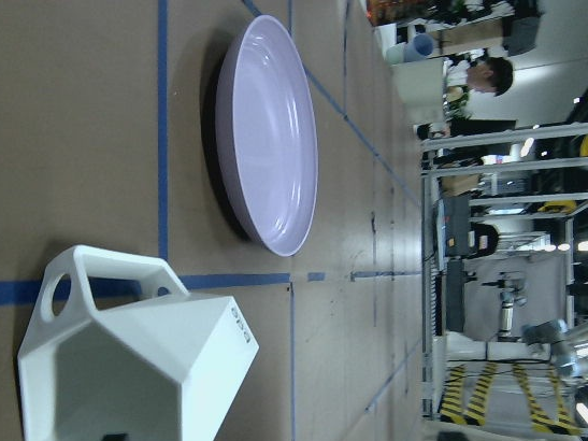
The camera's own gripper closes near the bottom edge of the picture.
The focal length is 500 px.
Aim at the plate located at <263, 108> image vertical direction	Up.
